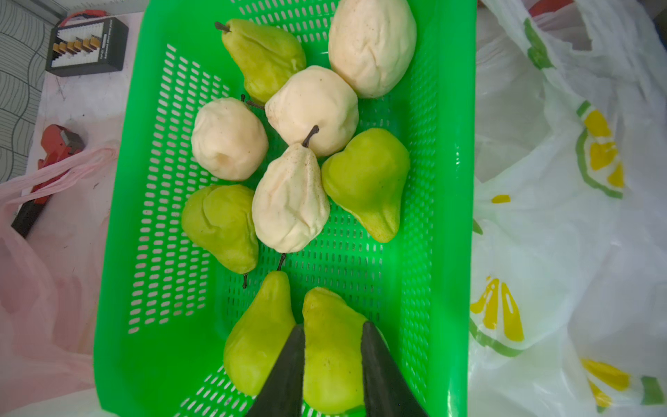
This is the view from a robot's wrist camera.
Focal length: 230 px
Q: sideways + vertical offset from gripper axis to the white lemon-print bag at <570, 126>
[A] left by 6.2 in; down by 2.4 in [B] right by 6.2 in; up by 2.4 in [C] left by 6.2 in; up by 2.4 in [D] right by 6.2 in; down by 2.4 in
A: [B]
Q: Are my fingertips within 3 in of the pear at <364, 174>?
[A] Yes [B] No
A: [B]
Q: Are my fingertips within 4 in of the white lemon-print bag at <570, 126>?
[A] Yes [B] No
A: [B]
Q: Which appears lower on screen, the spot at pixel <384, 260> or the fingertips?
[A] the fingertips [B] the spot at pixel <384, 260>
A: [A]
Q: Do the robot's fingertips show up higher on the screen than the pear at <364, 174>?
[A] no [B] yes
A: [A]
